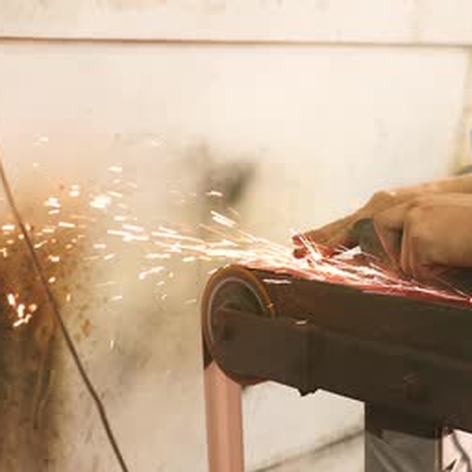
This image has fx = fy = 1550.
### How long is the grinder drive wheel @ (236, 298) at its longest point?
0.09 m

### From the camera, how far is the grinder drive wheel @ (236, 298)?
1.25 m

